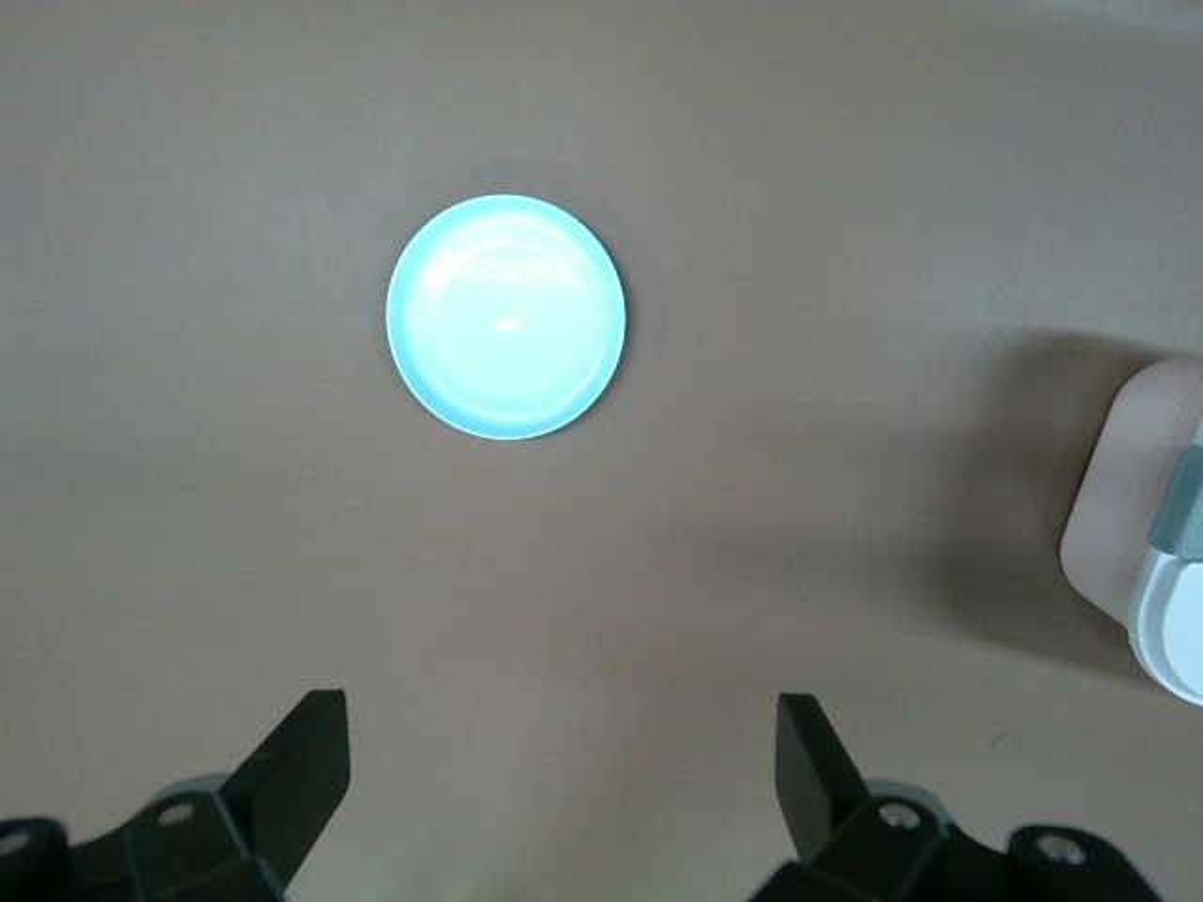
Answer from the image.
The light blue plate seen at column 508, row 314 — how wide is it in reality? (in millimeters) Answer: ~185mm
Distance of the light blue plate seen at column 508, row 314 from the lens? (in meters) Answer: ~0.567m
